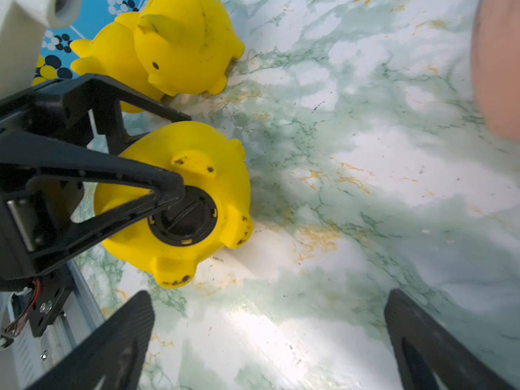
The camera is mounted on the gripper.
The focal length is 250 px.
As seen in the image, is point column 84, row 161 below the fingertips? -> no
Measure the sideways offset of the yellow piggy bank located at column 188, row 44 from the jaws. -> left 3.1 inches
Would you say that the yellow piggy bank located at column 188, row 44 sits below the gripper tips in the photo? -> no
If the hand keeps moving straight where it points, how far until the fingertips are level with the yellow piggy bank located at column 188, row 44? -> 8.5 inches
